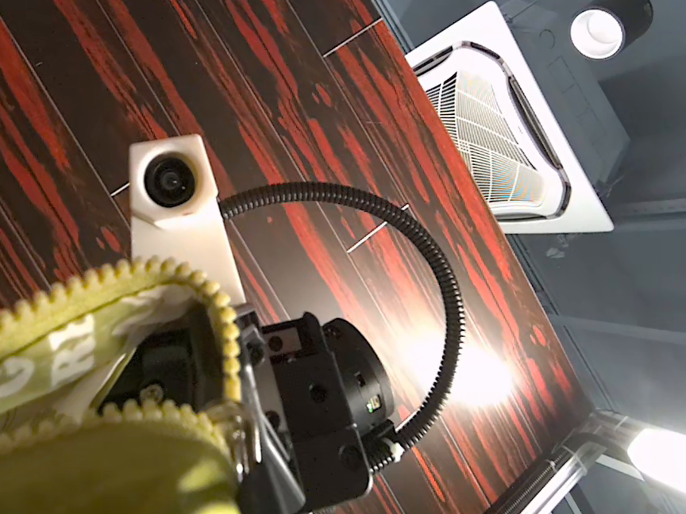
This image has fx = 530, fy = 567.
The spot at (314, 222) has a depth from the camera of 71.8 centimetres.
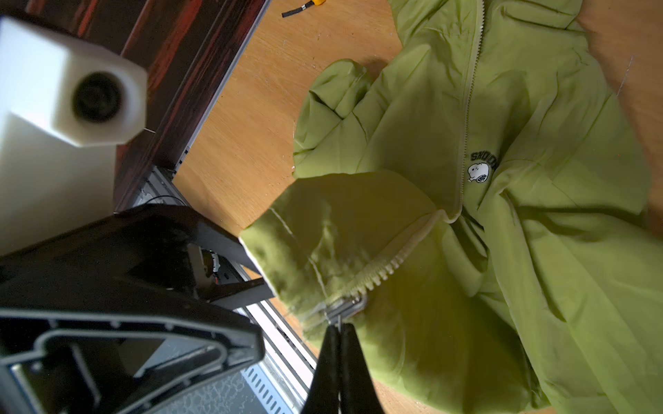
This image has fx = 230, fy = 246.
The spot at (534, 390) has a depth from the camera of 25.0 centimetres.
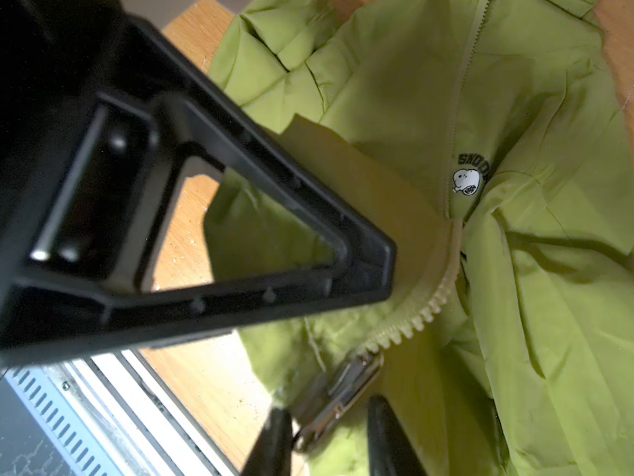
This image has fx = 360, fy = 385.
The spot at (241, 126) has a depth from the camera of 8.0 centimetres.
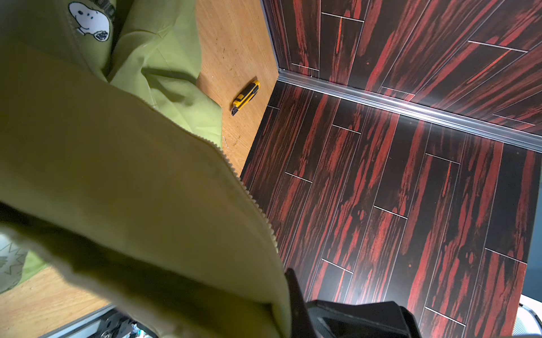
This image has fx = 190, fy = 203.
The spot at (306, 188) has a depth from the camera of 71.4 centimetres.
